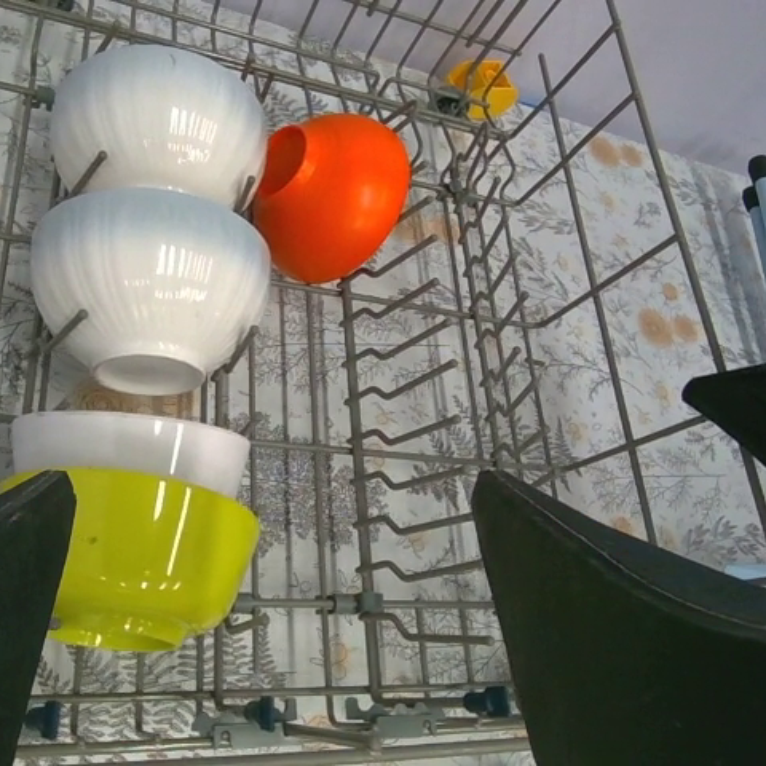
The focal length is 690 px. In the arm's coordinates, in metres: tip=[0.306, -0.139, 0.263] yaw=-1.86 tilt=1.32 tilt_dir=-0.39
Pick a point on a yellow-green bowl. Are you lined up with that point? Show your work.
Yellow-green bowl: pixel (163, 535)
Where the gripper would land if it went straight down: (155, 569)
Gap right in the image ≈ 0.001 m
Gap up in the image ≈ 0.012 m
Image right, in the arm's axes = (cos(yaw), sin(yaw)) = (cos(-1.86), sin(-1.86)) = (-0.285, -0.958)
Image up, in the arm's axes = (-sin(yaw), cos(yaw)) = (0.958, -0.285)
Move = gap right × image right + gap up × image up = 0.001 × (-0.285, -0.958) + 0.012 × (0.958, -0.285) = (0.011, -0.004) m
New position = tip + move = (0.306, -0.139) + (0.011, -0.004) = (0.317, -0.143) m
Distance to move = √(0.011² + (-0.004)²) = 0.012 m
Lined up (within 0.02 m)? 0.012 < 0.02, so yes
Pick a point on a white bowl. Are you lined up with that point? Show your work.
White bowl: pixel (155, 104)
Where the gripper would land if it went straight down: (155, 569)
Gap right in the image ≈ -0.022 m
Gap up in the image ≈ 0.217 m
Image right, in the arm's axes = (cos(yaw), sin(yaw)) = (cos(-1.86), sin(-1.86)) = (-0.285, -0.958)
Image up, in the arm's axes = (-sin(yaw), cos(yaw)) = (0.958, -0.285)
Move = gap right × image right + gap up × image up = -0.022 × (-0.285, -0.958) + 0.217 × (0.958, -0.285) = (0.214, -0.041) m
New position = tip + move = (0.306, -0.139) + (0.214, -0.041) = (0.520, -0.180) m
Distance to move = √(0.214² + (-0.041)²) = 0.218 m
Lined up (within 0.02 m)? 0.218 ≥ 0.02, so no
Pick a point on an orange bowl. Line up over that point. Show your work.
Orange bowl: pixel (337, 166)
Where the gripper would land if it went straight down: (155, 569)
Gap right in the image ≈ 0.087 m
Gap up in the image ≈ 0.236 m
Image right, in the arm's axes = (cos(yaw), sin(yaw)) = (cos(-1.86), sin(-1.86)) = (-0.285, -0.958)
Image up, in the arm's axes = (-sin(yaw), cos(yaw)) = (0.958, -0.285)
Move = gap right × image right + gap up × image up = 0.087 × (-0.285, -0.958) + 0.236 × (0.958, -0.285) = (0.201, -0.151) m
New position = tip + move = (0.306, -0.139) + (0.201, -0.151) = (0.507, -0.290) m
Distance to move = √(0.201² + (-0.151)²) = 0.251 m
Lined up already (within 0.02 m)? 0.251 ≥ 0.02, so no
